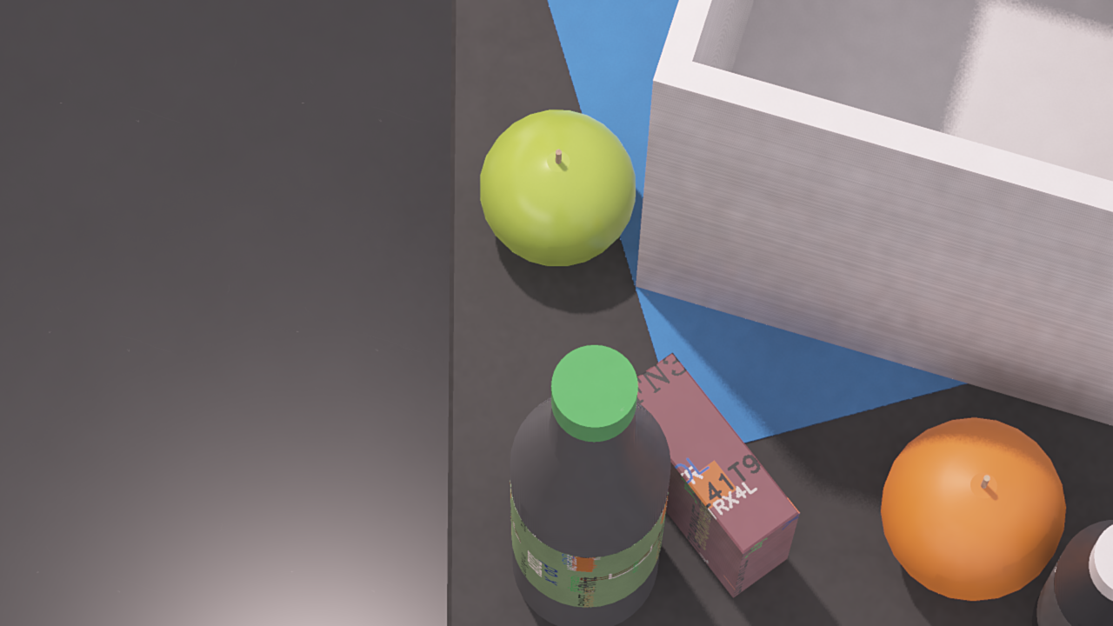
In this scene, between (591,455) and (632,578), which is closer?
(591,455)

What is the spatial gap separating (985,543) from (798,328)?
138 mm

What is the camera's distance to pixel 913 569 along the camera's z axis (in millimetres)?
1345

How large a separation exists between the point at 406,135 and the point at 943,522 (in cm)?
101.6

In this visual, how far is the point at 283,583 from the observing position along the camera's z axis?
7.164ft

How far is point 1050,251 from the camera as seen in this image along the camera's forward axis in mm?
1251

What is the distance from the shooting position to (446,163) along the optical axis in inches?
89.81

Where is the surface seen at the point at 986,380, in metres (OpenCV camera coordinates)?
(0.179, 0.028, 1.400)

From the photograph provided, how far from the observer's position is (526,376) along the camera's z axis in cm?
141.1

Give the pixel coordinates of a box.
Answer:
[716,482]

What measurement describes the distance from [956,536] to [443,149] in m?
1.01

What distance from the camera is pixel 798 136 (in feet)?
4.01

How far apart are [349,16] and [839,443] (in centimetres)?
98.6

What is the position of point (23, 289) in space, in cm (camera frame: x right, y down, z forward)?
(-35.6, -1.5, 224.9)

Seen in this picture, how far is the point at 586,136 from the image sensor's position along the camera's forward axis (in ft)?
4.54

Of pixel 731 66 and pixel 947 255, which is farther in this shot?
pixel 731 66

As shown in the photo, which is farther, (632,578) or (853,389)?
(853,389)

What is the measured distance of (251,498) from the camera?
2203 mm
